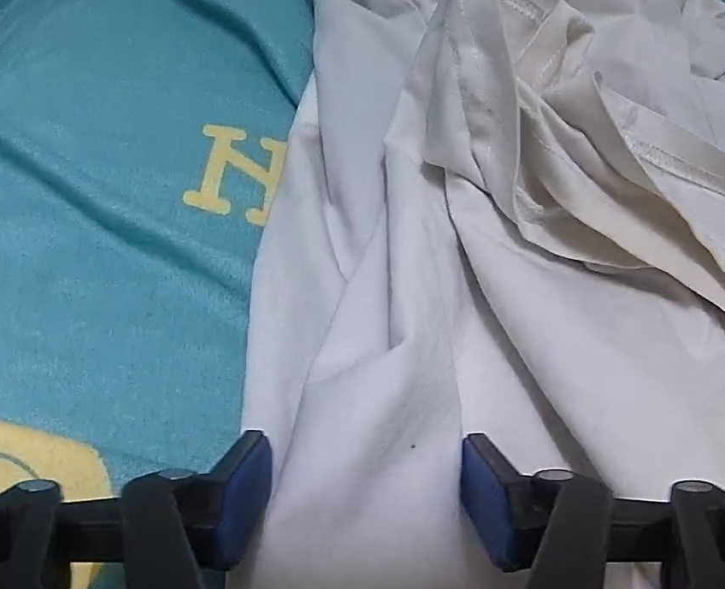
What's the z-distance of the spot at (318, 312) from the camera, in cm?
Depth: 18.8 cm.
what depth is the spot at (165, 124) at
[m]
0.248 m.
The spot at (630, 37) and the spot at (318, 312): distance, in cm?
Straight line: 24.7 cm.
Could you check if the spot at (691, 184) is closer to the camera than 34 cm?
Yes
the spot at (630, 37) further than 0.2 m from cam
Yes
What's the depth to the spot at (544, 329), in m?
It's roughly 0.168 m from the lens.
